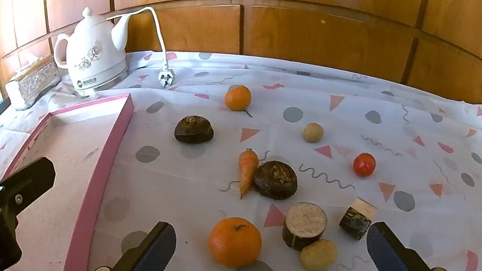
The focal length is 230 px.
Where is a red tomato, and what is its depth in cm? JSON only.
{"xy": [364, 164], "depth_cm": 25.0}
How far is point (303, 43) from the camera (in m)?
0.46
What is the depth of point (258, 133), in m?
0.31
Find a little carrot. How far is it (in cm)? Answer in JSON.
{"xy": [248, 171], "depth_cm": 23.5}
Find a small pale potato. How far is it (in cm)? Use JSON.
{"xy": [319, 254], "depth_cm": 16.1}
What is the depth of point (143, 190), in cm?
20.9
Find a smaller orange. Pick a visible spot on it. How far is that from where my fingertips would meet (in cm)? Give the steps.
Where the fingertips would meet: at (272, 217), depth ~ 12.9 cm
Smaller orange: at (237, 98), depth ~ 33.2 cm
Ahead = object depth - fingertip depth = 33.2 - 12.9 = 20.3 cm
Right of the fingertips ~ -4.9 cm
Down from the fingertips ~ -11.6 cm
Total distance = sqrt(ahead**2 + right**2 + down**2) = sqrt(20.3**2 + (-4.9)**2 + (-11.6)**2) = 23.9 cm
